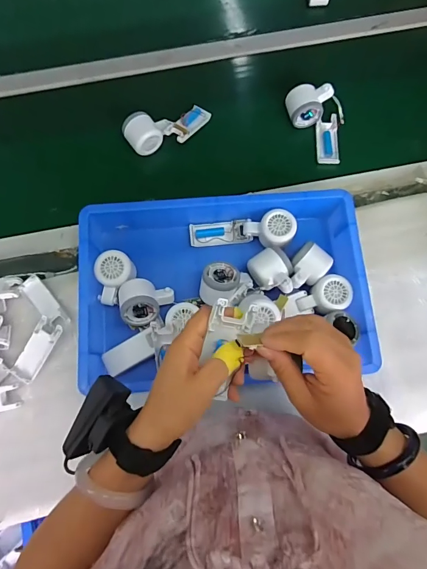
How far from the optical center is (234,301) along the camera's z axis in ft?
1.870

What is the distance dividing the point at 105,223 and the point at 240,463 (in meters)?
0.437

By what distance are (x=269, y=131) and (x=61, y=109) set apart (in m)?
0.411

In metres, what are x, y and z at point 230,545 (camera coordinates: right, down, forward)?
(0.012, 0.180, 0.258)

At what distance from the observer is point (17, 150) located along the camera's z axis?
708mm

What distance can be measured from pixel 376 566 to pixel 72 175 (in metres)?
0.733

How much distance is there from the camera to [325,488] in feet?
0.976

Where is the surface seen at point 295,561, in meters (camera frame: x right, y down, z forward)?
(0.051, 0.175, 0.236)

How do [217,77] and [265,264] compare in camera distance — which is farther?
[217,77]

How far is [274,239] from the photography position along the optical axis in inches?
23.32

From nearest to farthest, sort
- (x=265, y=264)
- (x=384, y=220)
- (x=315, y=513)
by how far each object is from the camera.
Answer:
1. (x=315, y=513)
2. (x=265, y=264)
3. (x=384, y=220)

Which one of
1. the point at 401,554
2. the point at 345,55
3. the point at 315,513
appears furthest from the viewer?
the point at 345,55

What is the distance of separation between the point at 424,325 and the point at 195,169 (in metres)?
0.537

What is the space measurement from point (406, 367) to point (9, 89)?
2.886ft

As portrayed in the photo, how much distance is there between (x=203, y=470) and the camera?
0.337 meters

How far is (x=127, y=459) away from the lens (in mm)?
313

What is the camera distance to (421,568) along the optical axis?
23.2 cm

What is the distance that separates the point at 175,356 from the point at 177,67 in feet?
2.114

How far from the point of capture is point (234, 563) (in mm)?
236

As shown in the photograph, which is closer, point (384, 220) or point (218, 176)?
point (384, 220)

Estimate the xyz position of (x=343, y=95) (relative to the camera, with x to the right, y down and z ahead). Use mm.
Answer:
(246, -358, 701)

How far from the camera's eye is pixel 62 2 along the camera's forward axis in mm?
735

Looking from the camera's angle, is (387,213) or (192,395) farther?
(387,213)
